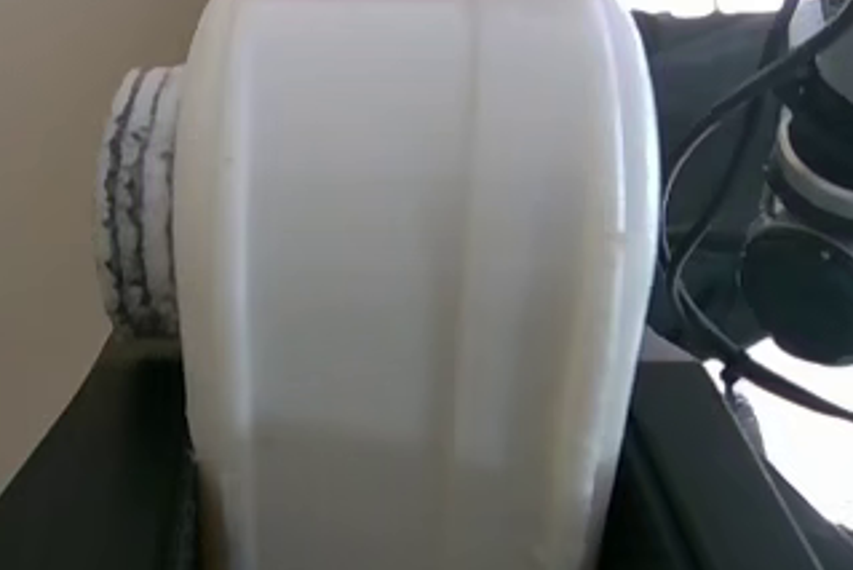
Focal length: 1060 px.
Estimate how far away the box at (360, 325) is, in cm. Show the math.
Actual size ≈ 2.7 cm
Edges: (183, 325), (643, 325)
Apparent size = 643 − 183 = 460 px
Depth = focal length × actual size / apparent size = 1060 × 2.7 / 460 = 6.2 cm
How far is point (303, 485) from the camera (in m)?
0.061
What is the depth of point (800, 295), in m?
0.372
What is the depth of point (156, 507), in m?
0.061
